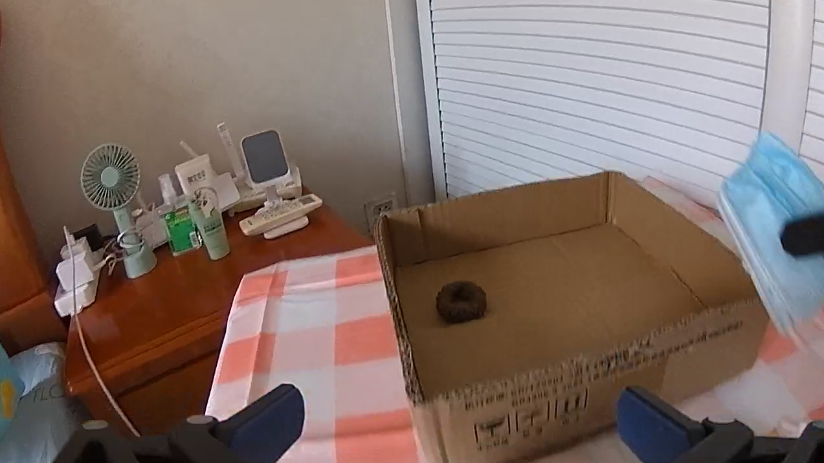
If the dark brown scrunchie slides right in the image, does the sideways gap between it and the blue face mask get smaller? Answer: yes
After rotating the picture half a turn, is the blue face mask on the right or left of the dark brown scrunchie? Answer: left
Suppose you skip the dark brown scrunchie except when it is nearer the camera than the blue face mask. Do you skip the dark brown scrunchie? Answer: yes
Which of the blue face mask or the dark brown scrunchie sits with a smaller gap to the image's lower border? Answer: the dark brown scrunchie
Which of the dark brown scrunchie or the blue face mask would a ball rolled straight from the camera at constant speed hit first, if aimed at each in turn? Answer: the blue face mask
